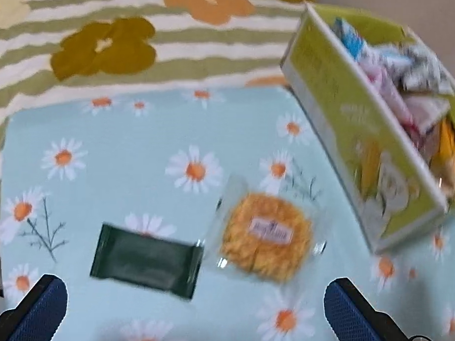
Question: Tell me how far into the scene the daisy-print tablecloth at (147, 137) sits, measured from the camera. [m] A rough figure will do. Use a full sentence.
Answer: From the viewpoint of this photo, the daisy-print tablecloth at (147, 137) is 0.34 m away.

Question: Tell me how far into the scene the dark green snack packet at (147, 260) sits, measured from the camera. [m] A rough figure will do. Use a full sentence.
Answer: From the viewpoint of this photo, the dark green snack packet at (147, 260) is 0.27 m away.

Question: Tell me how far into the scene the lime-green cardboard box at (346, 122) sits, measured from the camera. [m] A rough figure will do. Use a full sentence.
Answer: From the viewpoint of this photo, the lime-green cardboard box at (346, 122) is 0.32 m away.

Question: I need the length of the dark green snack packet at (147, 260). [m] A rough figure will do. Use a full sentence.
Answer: The physical length of the dark green snack packet at (147, 260) comes to roughly 0.10 m.

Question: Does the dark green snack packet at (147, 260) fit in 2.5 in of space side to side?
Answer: Yep

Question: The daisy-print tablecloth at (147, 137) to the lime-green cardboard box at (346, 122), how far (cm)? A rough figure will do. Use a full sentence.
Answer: From the daisy-print tablecloth at (147, 137) to the lime-green cardboard box at (346, 122) it is 23 cm.

